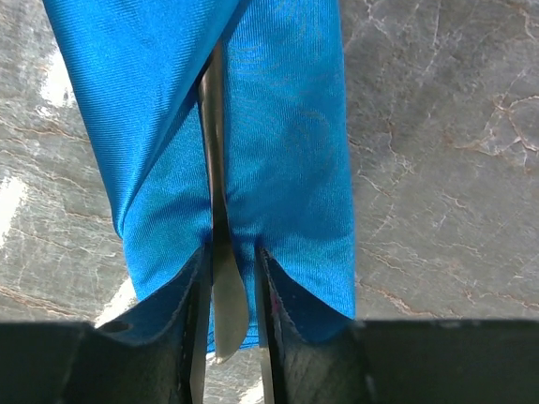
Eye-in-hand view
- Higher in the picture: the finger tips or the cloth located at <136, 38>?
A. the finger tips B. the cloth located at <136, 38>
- B
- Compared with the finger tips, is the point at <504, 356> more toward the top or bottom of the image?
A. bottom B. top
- A
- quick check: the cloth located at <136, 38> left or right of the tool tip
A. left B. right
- A
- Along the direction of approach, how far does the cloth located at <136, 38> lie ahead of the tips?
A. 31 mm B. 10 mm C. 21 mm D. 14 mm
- A
